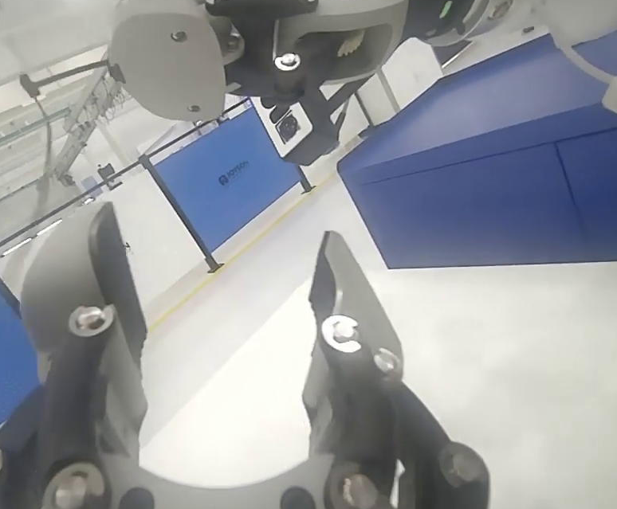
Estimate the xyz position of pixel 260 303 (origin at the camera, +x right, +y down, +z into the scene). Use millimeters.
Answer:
(-300, 309, 2401)

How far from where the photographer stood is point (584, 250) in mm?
511

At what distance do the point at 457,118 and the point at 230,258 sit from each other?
302.0 centimetres

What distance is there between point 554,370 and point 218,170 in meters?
3.38

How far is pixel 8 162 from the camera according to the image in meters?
4.44

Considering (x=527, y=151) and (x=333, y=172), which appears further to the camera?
(x=333, y=172)

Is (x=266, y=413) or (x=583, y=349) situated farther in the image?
(x=266, y=413)

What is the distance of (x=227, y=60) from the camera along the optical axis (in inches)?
5.59

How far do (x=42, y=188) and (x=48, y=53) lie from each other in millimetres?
1823

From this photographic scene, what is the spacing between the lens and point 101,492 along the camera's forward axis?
5.6 cm

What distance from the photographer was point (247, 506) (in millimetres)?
61

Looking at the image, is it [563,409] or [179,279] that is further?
[179,279]

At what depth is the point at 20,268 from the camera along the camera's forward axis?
7.693ft

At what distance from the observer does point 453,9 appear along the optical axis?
7.01 inches

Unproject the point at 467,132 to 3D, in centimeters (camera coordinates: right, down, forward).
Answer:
(20.8, -16.2, 54.8)

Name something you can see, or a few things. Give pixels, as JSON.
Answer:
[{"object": "zip tie", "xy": [65, 72]}]

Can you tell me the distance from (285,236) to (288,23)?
3162 millimetres

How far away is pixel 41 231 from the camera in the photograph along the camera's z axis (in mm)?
2513
